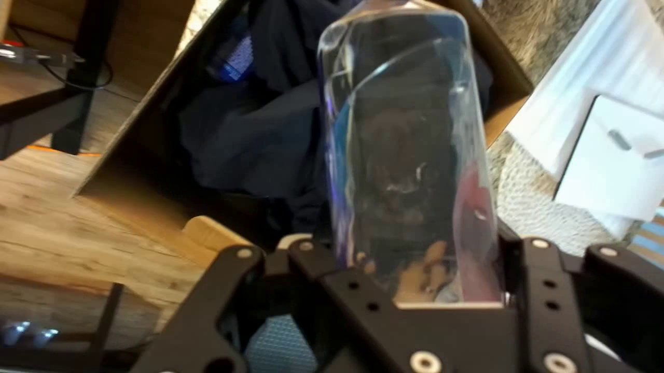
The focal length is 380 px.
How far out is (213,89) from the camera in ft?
1.45

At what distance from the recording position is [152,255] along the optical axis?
55.96 inches

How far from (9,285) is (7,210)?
271 millimetres

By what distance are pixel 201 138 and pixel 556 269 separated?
422mm

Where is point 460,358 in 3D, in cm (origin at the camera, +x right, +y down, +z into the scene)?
(2.7, 3.6, 8.0)

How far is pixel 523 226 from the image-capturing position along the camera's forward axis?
28.77 inches

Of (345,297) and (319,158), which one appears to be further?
(319,158)

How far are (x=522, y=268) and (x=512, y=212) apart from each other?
66.0 centimetres

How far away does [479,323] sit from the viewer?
0.09 m

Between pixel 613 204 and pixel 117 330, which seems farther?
pixel 117 330

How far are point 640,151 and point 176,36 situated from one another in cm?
128.1

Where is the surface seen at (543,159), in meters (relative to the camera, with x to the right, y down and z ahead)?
(0.380, -0.050, 0.693)

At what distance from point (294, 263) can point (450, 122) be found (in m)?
0.08

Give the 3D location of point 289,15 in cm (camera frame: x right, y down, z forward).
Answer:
(-4.6, -17.7, 39.2)

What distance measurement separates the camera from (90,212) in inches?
51.52

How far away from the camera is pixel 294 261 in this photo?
11.4 centimetres

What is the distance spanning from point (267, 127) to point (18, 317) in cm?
147.2

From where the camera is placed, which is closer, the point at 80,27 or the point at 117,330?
the point at 80,27

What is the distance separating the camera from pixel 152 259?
142.6 centimetres

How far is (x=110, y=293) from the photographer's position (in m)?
1.39

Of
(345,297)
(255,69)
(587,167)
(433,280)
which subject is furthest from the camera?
(587,167)

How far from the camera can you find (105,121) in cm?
123.2

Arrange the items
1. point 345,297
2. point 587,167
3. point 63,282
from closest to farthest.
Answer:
point 345,297 < point 587,167 < point 63,282
